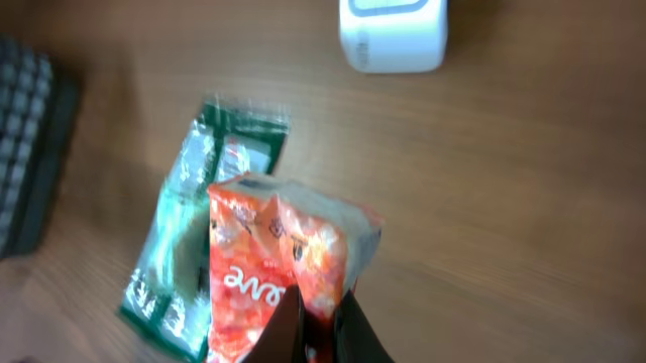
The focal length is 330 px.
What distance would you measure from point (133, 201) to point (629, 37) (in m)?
0.550

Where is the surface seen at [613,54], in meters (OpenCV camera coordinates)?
(0.225, -0.097, 0.249)

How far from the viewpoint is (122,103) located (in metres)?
0.496

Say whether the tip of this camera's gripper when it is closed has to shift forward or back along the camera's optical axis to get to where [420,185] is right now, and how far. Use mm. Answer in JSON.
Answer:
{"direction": "forward", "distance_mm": 198}

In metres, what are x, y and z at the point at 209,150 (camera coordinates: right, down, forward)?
(-0.133, -0.036, 0.393)

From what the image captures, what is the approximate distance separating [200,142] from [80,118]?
0.957ft

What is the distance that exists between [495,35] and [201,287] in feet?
1.276

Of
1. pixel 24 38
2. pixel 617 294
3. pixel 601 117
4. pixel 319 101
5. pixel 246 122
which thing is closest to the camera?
pixel 617 294

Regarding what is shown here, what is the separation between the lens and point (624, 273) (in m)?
0.226

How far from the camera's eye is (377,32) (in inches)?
11.33

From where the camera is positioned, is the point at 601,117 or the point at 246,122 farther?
the point at 246,122

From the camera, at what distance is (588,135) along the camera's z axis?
247mm

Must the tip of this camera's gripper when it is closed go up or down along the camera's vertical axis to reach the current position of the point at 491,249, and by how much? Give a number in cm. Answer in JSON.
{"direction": "down", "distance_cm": 2.1}

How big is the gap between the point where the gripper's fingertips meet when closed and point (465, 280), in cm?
21.3

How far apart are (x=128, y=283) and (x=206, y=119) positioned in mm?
241

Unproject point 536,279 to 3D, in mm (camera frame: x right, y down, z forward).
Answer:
(164, 75, 246)

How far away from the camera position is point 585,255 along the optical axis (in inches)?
9.29

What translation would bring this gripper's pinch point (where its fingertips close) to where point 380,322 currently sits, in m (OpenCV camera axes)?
(0.053, 0.091, 0.194)

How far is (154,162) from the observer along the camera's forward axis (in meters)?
0.444

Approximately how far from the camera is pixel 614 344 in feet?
0.729

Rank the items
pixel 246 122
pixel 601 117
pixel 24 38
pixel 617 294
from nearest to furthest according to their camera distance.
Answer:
1. pixel 617 294
2. pixel 601 117
3. pixel 246 122
4. pixel 24 38

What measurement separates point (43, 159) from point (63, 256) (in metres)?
0.167

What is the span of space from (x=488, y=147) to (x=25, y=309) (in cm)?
70.1

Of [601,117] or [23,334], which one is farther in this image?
[23,334]

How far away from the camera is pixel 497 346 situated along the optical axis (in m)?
0.250

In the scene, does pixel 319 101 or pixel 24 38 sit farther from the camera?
pixel 24 38

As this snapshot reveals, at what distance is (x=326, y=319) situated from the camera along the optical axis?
8.3cm
